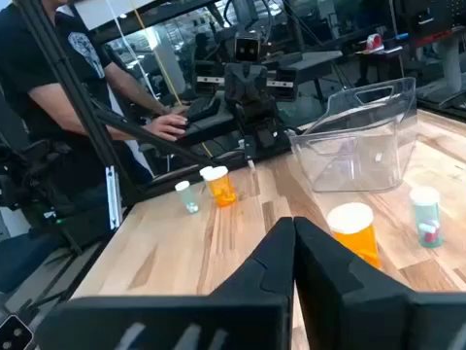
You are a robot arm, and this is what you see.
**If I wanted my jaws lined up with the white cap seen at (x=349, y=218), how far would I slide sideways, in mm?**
right: 73

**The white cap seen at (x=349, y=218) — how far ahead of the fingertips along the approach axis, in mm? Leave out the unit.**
186

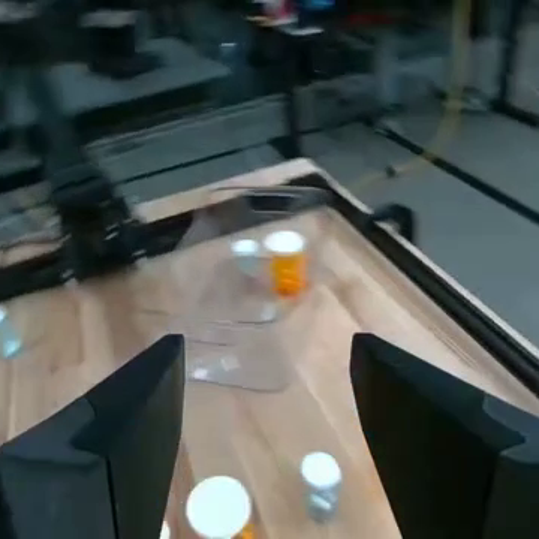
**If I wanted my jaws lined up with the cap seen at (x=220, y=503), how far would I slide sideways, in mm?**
left: 17

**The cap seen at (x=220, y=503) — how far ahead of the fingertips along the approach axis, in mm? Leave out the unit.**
166

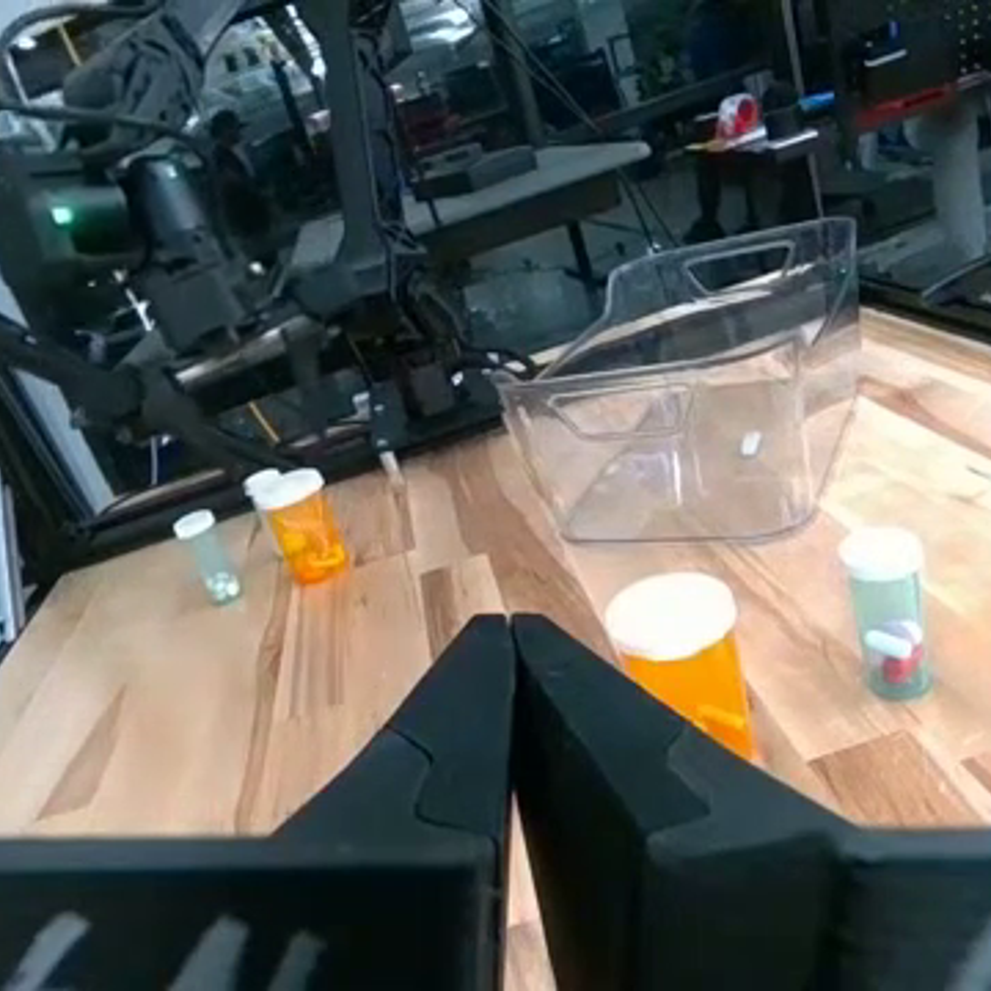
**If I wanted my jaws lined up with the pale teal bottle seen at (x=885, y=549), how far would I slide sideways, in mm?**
right: 151

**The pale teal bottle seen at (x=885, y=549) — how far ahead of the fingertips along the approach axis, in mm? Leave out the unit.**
196

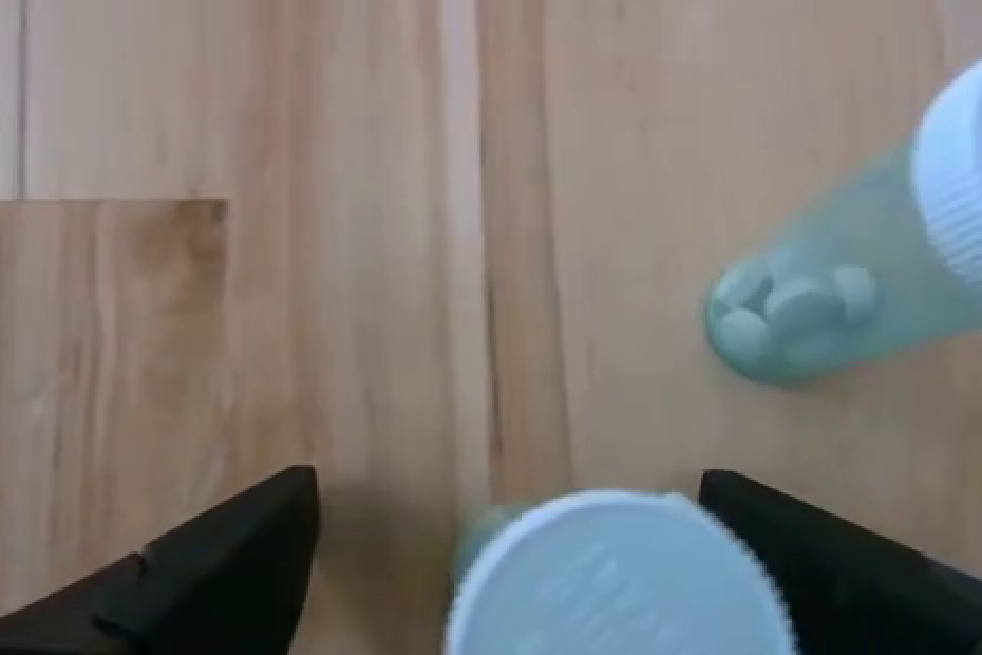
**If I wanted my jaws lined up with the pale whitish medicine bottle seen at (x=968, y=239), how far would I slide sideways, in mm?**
right: 36

